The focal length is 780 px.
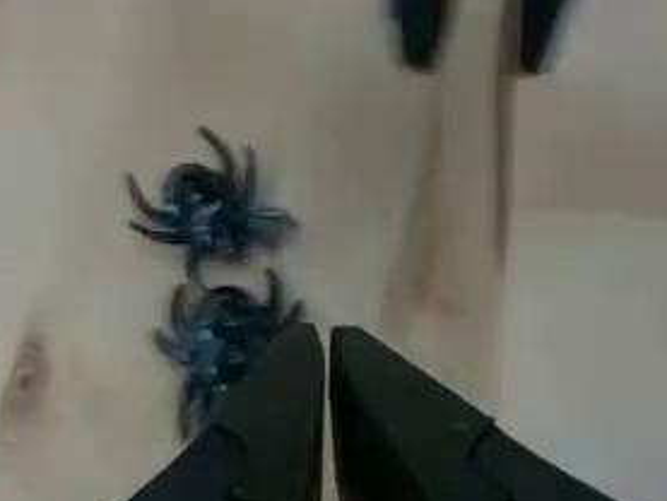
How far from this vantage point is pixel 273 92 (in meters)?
0.161

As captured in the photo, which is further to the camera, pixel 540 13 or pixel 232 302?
pixel 232 302

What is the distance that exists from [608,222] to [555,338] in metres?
0.024

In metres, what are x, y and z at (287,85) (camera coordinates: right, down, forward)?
(-0.010, -0.034, 0.161)

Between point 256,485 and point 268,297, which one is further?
point 268,297

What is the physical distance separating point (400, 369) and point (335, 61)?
0.089 meters

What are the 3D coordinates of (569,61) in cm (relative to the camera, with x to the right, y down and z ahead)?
(4.6, -3.8, 15.9)

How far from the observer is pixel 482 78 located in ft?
0.520

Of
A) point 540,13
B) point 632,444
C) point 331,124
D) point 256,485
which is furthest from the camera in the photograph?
point 331,124

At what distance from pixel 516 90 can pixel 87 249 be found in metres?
0.090

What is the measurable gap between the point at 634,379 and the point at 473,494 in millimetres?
79

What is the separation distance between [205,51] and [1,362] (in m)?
0.077

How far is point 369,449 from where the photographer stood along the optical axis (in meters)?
0.081

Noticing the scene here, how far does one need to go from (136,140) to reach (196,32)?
29mm

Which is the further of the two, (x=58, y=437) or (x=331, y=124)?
(x=331, y=124)

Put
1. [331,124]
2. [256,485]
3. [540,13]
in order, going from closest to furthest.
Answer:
[256,485]
[540,13]
[331,124]

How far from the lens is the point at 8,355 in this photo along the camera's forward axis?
0.142 m

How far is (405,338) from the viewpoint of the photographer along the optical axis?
139 mm

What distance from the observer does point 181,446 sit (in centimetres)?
13.3

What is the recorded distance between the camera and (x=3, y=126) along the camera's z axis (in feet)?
0.533

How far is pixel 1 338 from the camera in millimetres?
143

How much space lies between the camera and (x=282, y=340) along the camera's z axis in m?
0.101

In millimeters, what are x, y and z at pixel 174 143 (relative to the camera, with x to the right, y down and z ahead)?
(-33, -22, 158)
